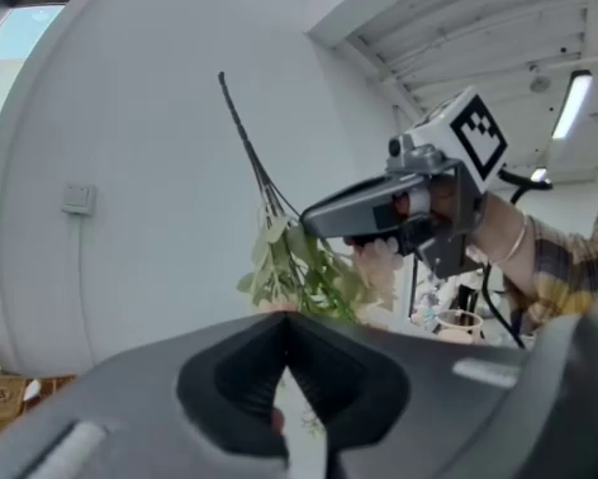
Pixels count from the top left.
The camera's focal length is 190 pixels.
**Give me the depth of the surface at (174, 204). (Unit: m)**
Depth: 0.505 m.

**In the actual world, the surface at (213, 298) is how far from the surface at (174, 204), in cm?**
That's roughly 33.9 cm.

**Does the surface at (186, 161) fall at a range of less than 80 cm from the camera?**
Yep.

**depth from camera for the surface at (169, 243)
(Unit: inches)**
19.8 in or so.

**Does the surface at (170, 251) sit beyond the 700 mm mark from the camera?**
Nope.

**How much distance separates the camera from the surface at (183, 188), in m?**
Maybe 0.518 m.

